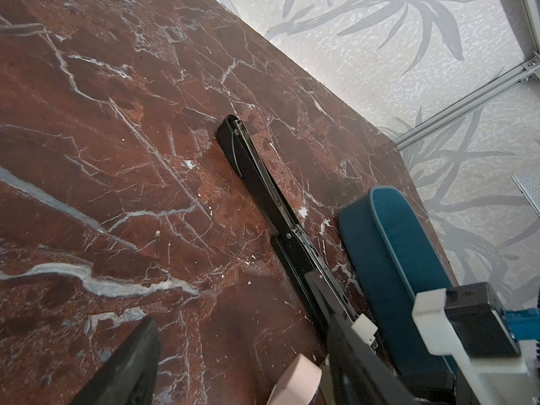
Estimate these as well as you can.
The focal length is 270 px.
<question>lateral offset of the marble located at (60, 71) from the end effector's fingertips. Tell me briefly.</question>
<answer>Something like 15.3 centimetres left.</answer>
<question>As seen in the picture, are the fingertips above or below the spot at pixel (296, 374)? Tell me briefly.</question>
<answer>The fingertips appear above the spot at pixel (296, 374) in the picture.</answer>
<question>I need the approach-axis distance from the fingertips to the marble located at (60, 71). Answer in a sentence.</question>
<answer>It's 18.3 centimetres.</answer>
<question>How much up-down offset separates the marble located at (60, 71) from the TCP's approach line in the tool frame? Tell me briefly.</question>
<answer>A correction of 6.2 centimetres up.</answer>
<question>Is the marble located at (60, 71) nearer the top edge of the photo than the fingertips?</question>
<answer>Yes.</answer>
